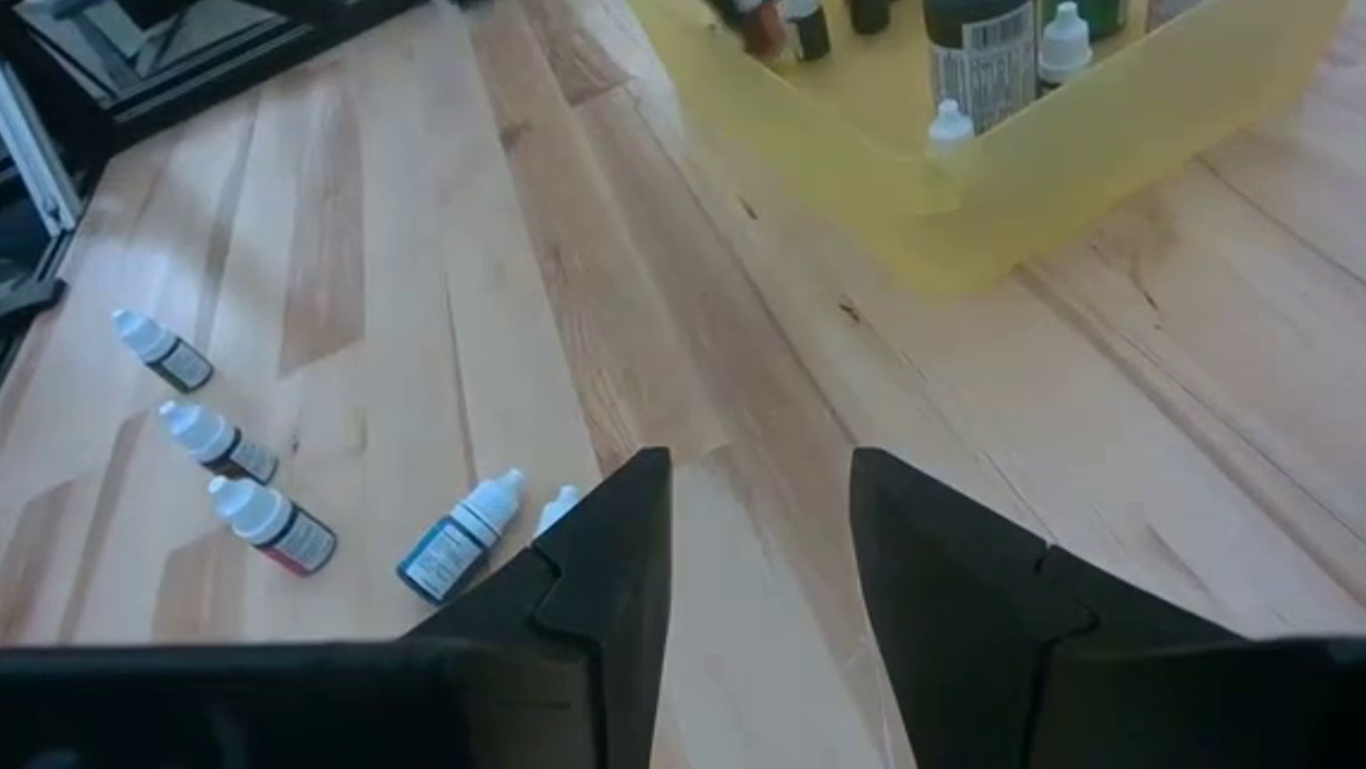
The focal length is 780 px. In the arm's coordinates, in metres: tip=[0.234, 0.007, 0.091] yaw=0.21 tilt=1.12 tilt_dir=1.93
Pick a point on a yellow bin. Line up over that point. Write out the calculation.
Yellow bin: pixel (958, 216)
Going straight down, the gripper lands at: (864, 717)
Gap right in the picture ~ 0.051 m
Gap up in the picture ~ 0.125 m
Picture right, in the arm's axes = (cos(yaw), sin(yaw)) = (cos(0.21), sin(0.21)) = (0.978, 0.208)
Picture up, in the arm's axes = (-sin(yaw), cos(yaw)) = (-0.208, 0.978)
Move = gap right * picture right + gap up * picture up = 0.051 * (0.978, 0.208) + 0.125 * (-0.208, 0.978) = (0.024, 0.133) m
New position = tip + move = (0.234, 0.007) + (0.024, 0.133) = (0.258, 0.140) m
Distance to move = sqrt(0.024**2 + 0.133**2) = 0.135 m
Lined up already (within 0.02 m)? 0.135 >= 0.02, so no
